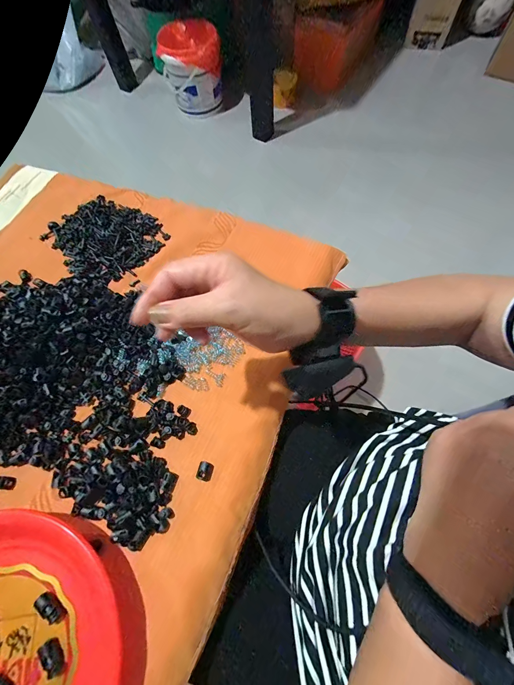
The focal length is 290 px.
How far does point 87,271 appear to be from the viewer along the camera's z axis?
0.462 m

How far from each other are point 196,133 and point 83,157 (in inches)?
36.17

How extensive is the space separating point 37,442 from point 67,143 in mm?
2212

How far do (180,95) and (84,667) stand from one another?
5.982ft

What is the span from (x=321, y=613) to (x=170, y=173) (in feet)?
7.790

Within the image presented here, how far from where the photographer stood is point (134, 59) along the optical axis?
1538mm

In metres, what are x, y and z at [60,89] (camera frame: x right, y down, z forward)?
(-1.058, -1.364, 1.545)

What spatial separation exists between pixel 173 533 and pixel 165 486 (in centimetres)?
4.9

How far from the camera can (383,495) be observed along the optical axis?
295 mm

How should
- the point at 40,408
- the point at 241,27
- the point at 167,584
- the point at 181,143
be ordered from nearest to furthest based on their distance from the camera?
the point at 167,584 → the point at 40,408 → the point at 241,27 → the point at 181,143

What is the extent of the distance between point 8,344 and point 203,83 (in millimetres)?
1456

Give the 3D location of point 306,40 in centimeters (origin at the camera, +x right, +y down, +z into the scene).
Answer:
(19.4, -117.6, 111.5)

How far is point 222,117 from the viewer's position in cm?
138.9

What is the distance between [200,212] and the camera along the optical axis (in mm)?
499

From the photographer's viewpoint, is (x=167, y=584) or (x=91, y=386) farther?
(x=91, y=386)

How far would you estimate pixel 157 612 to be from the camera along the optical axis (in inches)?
11.23

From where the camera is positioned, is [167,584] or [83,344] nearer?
[167,584]

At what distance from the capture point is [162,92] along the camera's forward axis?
1668 mm

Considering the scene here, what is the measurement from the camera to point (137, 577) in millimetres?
301

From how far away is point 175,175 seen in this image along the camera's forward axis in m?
2.033

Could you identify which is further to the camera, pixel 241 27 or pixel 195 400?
pixel 241 27

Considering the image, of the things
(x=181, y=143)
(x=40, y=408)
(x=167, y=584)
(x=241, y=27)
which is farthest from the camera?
(x=181, y=143)

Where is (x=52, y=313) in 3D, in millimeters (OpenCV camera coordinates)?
(-277, -40, 389)
